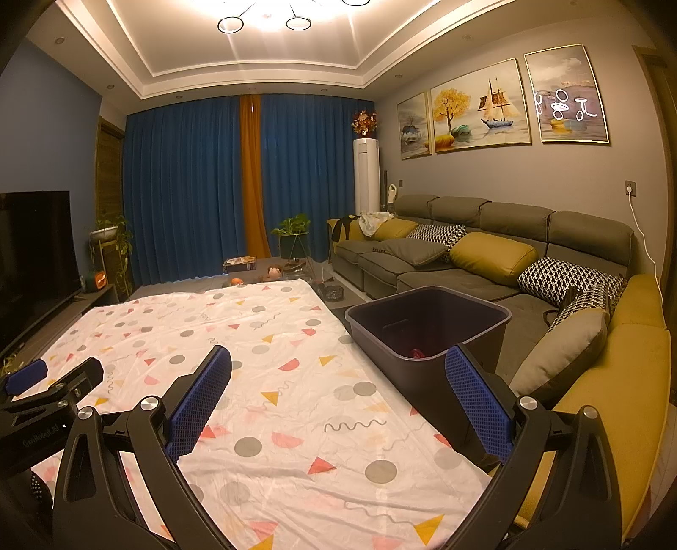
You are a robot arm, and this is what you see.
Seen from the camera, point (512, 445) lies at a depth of 5 cm.
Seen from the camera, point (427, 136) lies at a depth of 248 cm.
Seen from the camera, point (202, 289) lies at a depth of 267 cm.
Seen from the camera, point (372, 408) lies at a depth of 30 cm.
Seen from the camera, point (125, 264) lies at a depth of 187 cm.
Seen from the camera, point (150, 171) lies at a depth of 253 cm.
